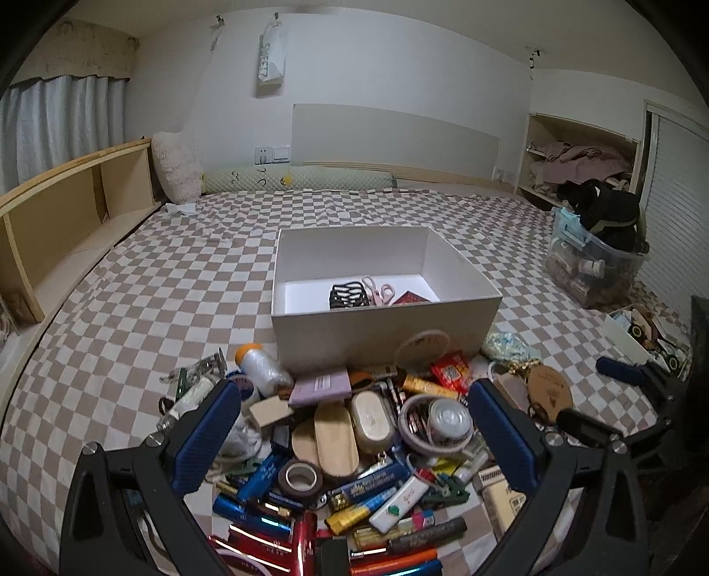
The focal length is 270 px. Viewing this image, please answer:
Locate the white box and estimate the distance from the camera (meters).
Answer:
[381, 330], 0.324 meters

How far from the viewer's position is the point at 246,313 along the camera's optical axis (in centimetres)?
46.5

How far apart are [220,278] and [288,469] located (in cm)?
44.7

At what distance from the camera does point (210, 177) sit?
0.99m

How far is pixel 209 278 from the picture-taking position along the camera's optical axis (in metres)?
0.54

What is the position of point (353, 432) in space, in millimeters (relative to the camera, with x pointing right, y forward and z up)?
(2, 262, -133)

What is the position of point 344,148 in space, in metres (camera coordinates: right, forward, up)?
(-0.039, 1.161, 0.751)

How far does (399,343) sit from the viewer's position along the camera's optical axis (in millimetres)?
343

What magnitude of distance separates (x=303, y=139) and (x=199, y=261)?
0.86m

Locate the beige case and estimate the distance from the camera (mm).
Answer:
[371, 421], 266 mm

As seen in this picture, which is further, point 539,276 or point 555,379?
point 539,276

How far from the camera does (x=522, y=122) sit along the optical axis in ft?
3.81

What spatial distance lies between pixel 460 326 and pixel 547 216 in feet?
4.22

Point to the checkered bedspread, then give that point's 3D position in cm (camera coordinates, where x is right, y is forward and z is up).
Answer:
(133, 310), at (-42.5, 40.5, -1.2)

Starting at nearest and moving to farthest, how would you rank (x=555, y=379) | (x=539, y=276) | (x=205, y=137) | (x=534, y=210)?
(x=555, y=379)
(x=539, y=276)
(x=205, y=137)
(x=534, y=210)

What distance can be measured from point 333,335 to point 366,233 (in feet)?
0.91

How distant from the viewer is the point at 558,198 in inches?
46.41

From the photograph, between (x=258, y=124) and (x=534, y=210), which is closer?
(x=258, y=124)

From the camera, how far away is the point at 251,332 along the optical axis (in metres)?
0.42

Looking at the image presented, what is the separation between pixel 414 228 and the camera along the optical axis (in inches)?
21.08
